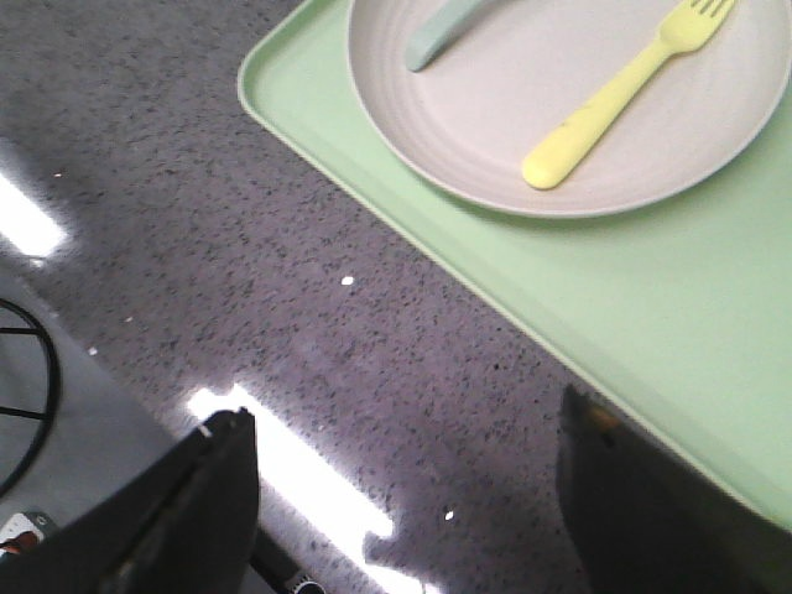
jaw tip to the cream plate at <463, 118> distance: 9.9 inches
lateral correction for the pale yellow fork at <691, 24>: right
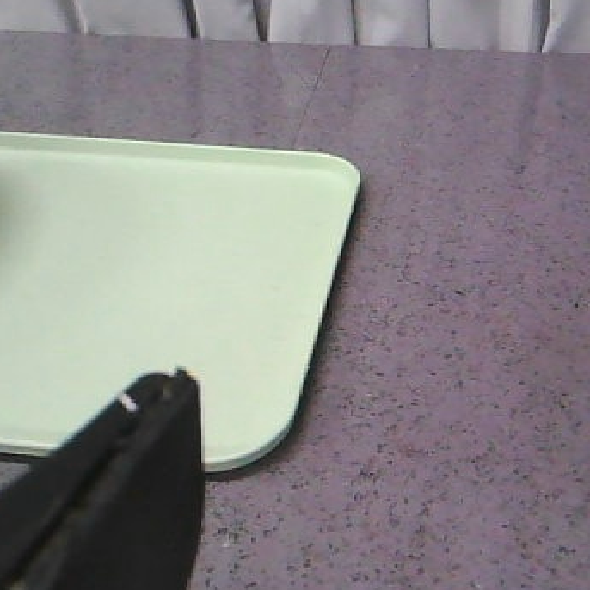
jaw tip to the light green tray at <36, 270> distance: 16.4 inches
